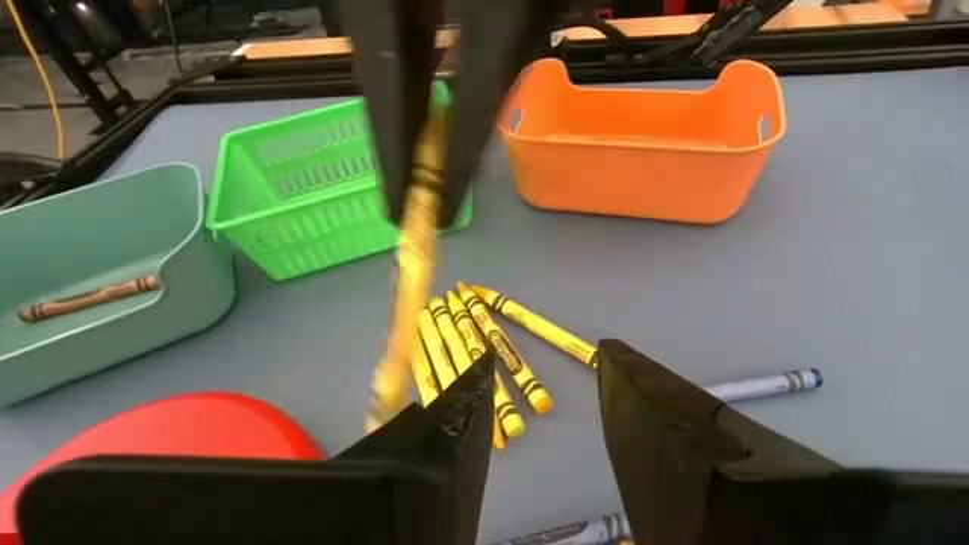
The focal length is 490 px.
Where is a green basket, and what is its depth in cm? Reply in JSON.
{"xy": [311, 180], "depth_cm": 35.8}
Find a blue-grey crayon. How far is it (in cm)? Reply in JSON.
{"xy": [765, 385], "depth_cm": 20.7}
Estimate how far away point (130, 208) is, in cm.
30.3
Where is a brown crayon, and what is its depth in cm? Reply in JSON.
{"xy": [88, 297], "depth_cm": 29.7}
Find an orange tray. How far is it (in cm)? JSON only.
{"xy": [636, 129], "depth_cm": 35.1}
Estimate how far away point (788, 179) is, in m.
0.311
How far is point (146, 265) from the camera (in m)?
0.320
